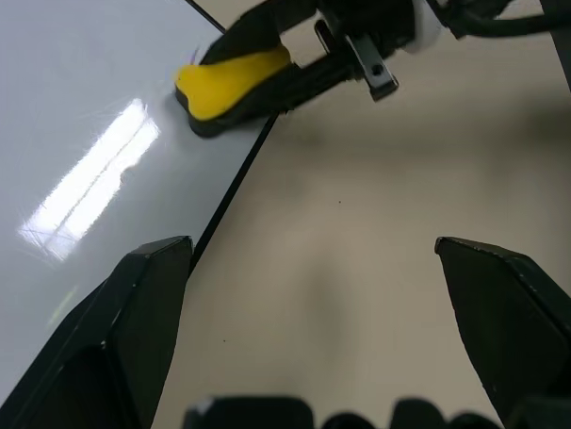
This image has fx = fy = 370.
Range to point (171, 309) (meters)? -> 0.086
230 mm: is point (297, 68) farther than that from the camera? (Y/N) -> N.
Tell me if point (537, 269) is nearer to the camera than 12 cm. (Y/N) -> Y.
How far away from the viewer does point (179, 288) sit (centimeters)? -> 9.4
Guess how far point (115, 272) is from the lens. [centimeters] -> 7.2
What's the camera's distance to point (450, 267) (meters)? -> 0.098
